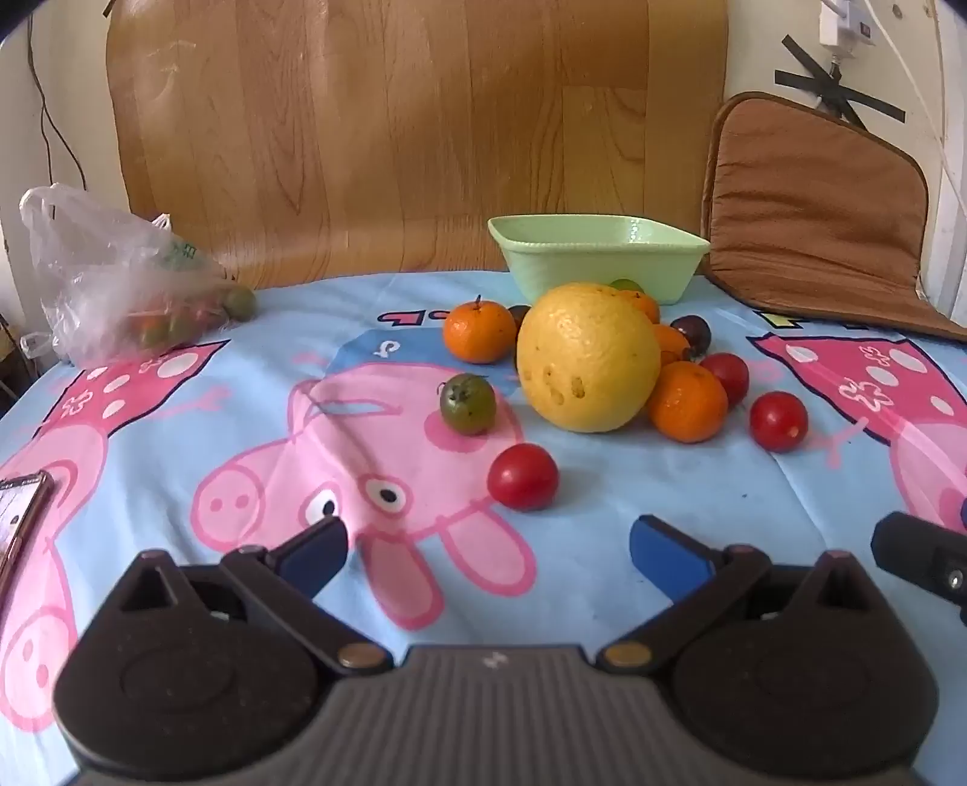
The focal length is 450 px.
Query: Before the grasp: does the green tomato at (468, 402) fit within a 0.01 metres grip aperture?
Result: no
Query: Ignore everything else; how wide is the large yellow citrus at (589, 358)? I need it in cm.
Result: 6.1 centimetres
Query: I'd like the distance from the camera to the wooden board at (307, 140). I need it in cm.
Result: 39.6 centimetres
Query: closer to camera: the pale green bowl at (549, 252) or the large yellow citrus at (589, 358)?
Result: the large yellow citrus
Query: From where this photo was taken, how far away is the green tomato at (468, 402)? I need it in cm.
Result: 19.6 centimetres
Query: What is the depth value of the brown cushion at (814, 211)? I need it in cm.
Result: 38.6 centimetres
